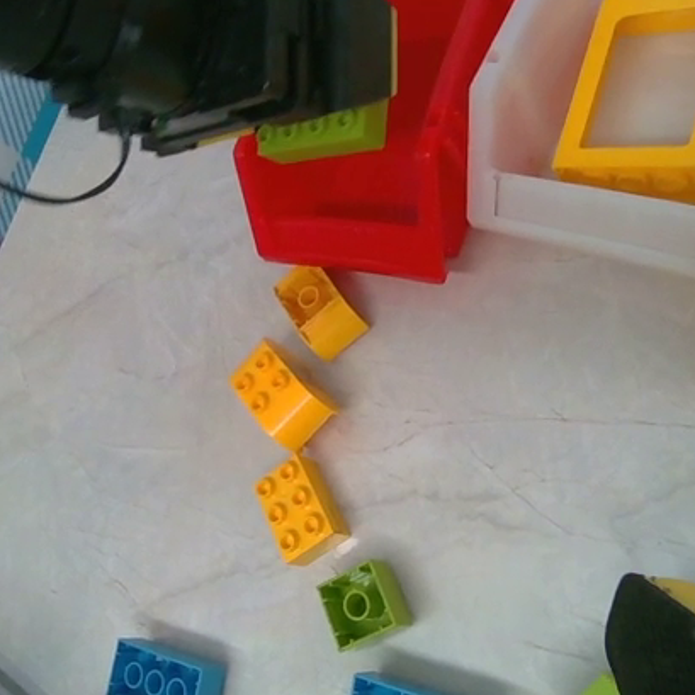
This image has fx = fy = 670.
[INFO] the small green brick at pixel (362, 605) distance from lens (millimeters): 316
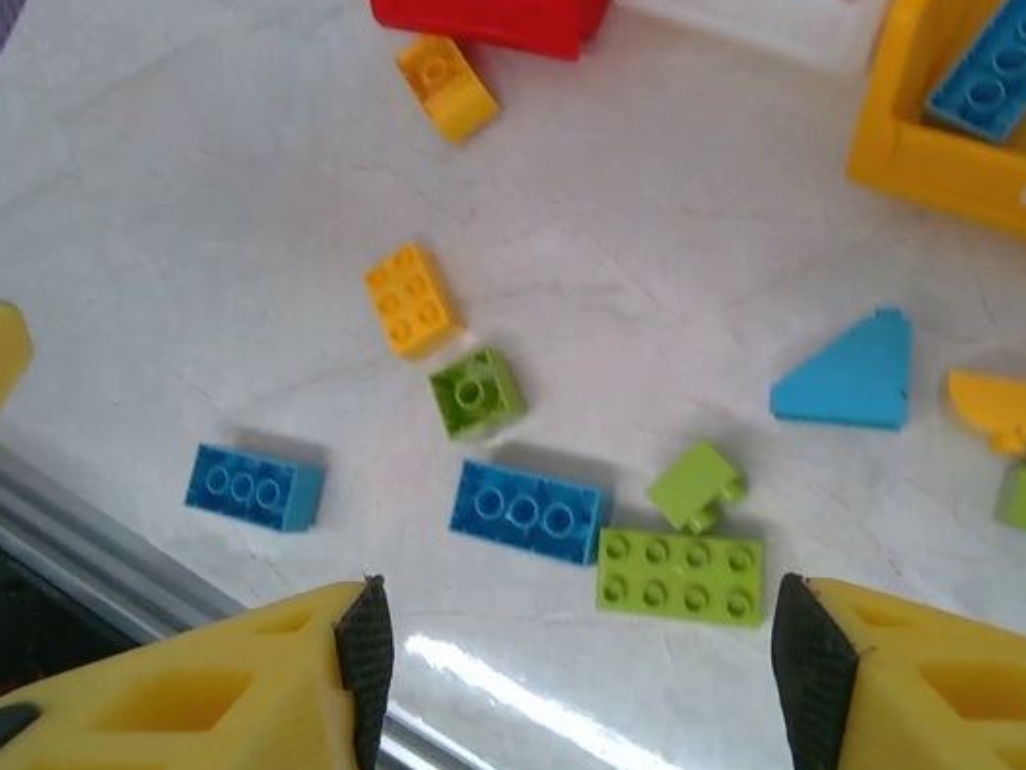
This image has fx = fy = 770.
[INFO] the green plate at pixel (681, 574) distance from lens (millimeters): 293
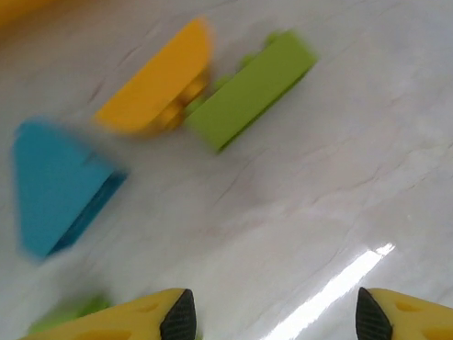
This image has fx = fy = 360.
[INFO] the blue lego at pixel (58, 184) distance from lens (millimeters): 148
